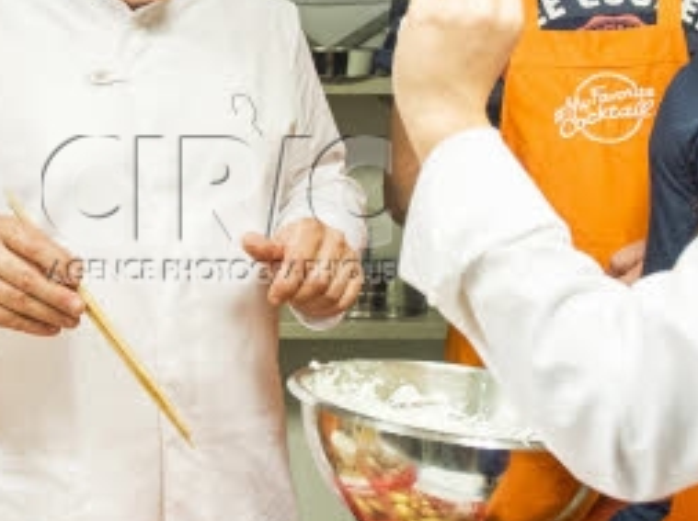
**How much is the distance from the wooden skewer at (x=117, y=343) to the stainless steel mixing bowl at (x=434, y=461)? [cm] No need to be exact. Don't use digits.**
Forty-four centimetres.

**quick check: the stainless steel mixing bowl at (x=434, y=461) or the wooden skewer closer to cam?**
The stainless steel mixing bowl.

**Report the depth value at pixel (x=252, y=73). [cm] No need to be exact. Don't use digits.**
Two hundred twenty-five centimetres.

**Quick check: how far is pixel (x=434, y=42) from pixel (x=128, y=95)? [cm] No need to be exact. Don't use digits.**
Ninety-two centimetres.

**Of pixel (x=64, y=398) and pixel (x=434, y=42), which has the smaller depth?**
Pixel (x=434, y=42).

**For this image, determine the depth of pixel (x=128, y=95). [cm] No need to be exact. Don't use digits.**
Two hundred fifteen centimetres.

